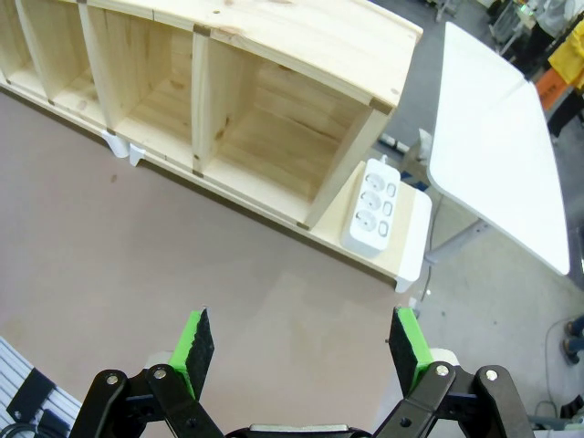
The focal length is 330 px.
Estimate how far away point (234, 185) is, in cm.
51.8
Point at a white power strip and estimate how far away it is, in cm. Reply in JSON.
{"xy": [366, 234], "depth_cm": 51.4}
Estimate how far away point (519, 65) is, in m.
3.051
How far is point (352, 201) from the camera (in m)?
0.567
